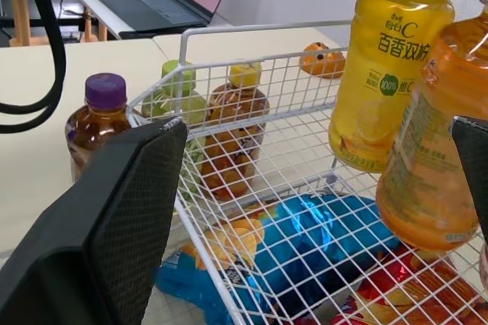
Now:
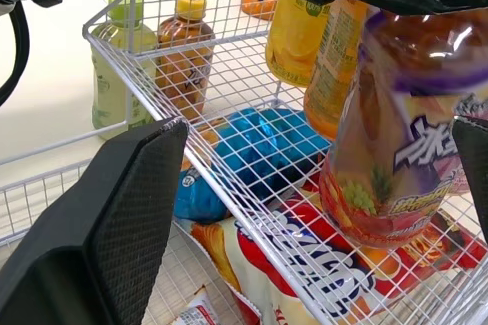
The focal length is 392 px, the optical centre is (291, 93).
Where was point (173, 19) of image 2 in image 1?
[225, 87]
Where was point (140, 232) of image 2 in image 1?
on the gripper
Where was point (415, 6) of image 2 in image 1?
moved
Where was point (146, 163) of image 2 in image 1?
on the gripper
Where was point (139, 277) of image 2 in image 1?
on the gripper
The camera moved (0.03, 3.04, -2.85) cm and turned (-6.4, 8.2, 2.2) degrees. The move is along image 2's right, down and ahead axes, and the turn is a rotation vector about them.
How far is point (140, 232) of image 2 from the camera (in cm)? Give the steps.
Match in image 1: it moves with the camera, so can't triangulate
Depth by eye ≈ 7.2 cm
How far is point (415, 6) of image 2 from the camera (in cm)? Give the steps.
Match in image 1: it moved, so can't triangulate
Depth by eye ≈ 10.5 cm
